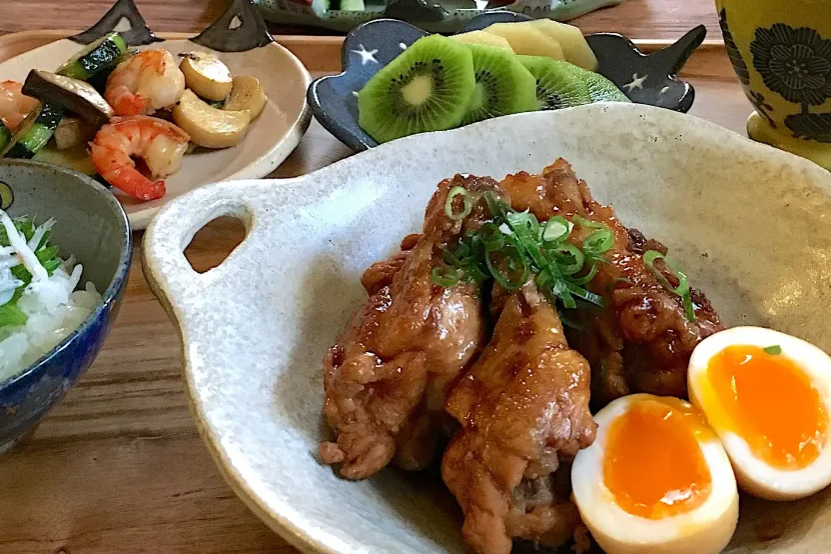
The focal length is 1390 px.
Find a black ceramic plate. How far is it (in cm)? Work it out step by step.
Location: (401, 35)
Opposite edges: (311, 83), (700, 44)
Apparent size = √((700 − 311)² + (83 − 44)²) = 391 px
Actual size ≈ 16.1 cm
Depth = focal length × actual size ÷ apparent size = 1390 × 16.1 ÷ 391 = 57.2 cm
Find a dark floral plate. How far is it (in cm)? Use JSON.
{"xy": [431, 3], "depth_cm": 63.6}
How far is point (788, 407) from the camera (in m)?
0.439
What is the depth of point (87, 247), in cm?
49.5
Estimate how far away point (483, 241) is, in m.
0.459
